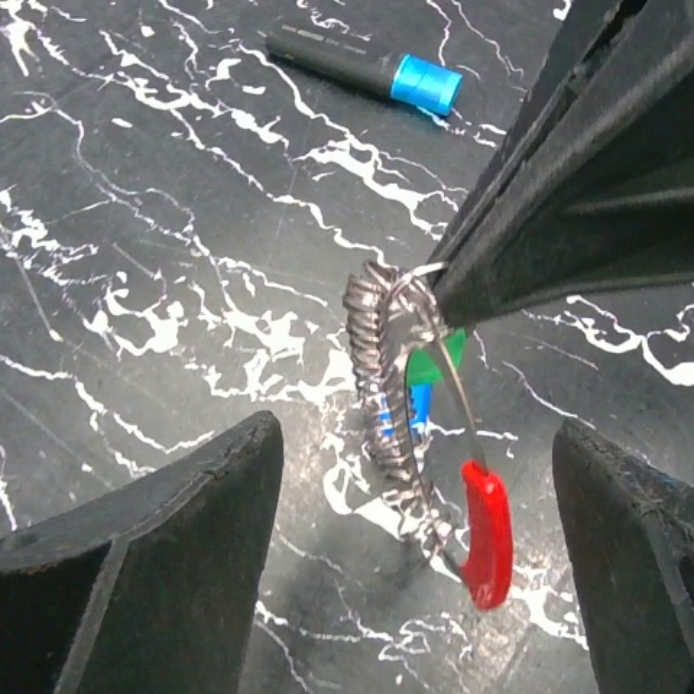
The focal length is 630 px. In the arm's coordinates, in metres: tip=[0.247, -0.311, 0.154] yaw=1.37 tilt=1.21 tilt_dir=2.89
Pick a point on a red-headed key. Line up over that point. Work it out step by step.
Red-headed key: pixel (493, 531)
Going straight down, the gripper lands at: (377, 491)
Error right in the image ≈ 0.021 m
Error up in the image ≈ -0.023 m
Image right, in the arm's axes = (cos(yaw), sin(yaw)) = (cos(1.37), sin(1.37)) = (0.199, 0.980)
Image up, in the arm's axes = (-sin(yaw), cos(yaw)) = (-0.980, 0.199)
Move = error right × image right + error up × image up = 0.021 × (0.199, 0.980) + (-0.023) × (-0.980, 0.199) = (0.027, 0.016) m
Goal = tip + move = (0.247, -0.311) + (0.027, 0.016) = (0.274, -0.295) m
Length of the move = √(0.027² + 0.016²) = 0.031 m
Lined up before the move (within 0.02 m)? 0.031 ≥ 0.02, so no
